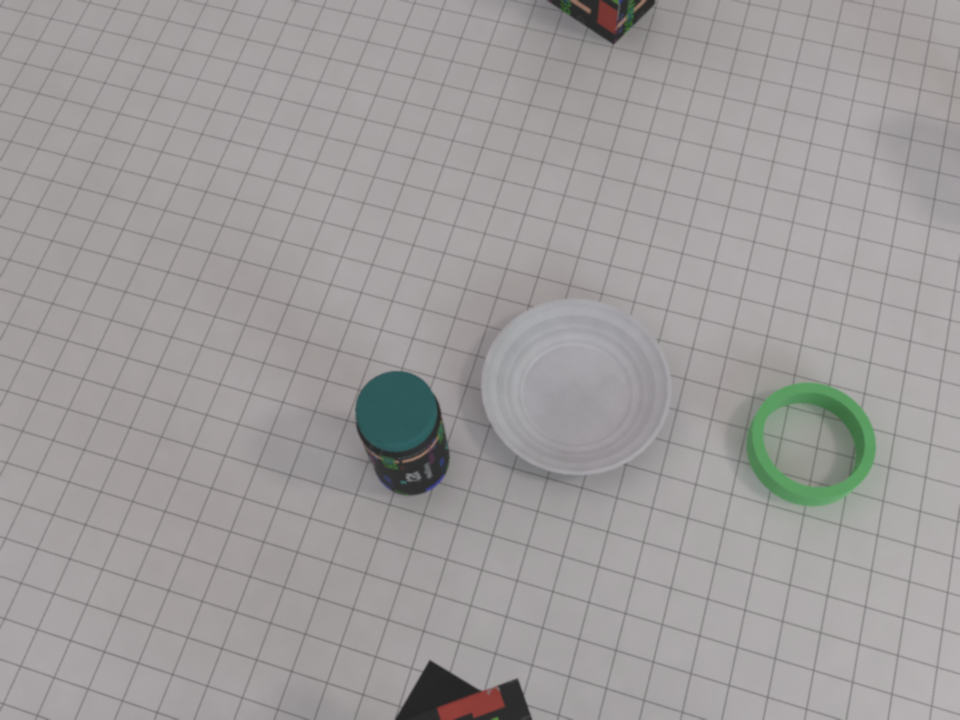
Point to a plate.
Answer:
[576,386]

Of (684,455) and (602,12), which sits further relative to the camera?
(602,12)

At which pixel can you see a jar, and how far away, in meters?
[403,432], 0.714 meters

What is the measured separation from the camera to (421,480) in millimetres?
786

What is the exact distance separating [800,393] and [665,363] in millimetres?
106

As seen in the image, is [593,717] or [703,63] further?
[703,63]

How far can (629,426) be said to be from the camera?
32.57 inches

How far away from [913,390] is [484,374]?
1.121 feet

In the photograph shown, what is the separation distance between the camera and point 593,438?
2.723 ft

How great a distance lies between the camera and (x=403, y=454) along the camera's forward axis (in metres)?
0.727

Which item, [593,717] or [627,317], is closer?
[593,717]

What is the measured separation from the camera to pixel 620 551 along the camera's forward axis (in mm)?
799

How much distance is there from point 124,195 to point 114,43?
0.172m

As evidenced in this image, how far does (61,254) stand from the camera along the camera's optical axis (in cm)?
91.8

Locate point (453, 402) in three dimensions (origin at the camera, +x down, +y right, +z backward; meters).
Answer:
(0.034, -0.021, -0.851)

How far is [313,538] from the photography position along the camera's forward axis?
0.811 meters

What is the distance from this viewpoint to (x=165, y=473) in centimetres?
83.6

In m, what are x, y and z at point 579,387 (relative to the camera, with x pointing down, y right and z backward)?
(0.022, 0.080, -0.847)

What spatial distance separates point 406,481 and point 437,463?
27 millimetres
